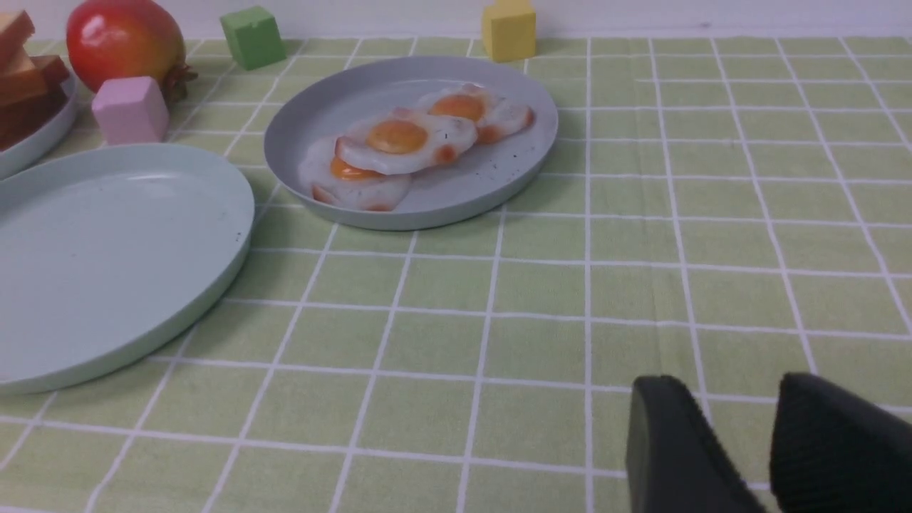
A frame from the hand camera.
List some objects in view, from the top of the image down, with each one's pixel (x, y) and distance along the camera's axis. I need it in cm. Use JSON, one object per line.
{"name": "green block", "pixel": [253, 36], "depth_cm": 51.3}
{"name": "red pomegranate", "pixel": [106, 40], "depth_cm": 43.9}
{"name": "brown toast", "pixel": [21, 80], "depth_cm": 42.4}
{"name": "pink block", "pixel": [130, 110], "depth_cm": 42.9}
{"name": "fried egg", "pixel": [496, 117], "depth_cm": 43.0}
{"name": "fried egg", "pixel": [402, 140], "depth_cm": 39.6}
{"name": "white plate", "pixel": [19, 157], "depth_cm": 42.3}
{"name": "gray plate", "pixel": [483, 178], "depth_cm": 39.2}
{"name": "fried egg", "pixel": [330, 180], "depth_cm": 39.1}
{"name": "white plate", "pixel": [107, 255], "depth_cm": 36.2}

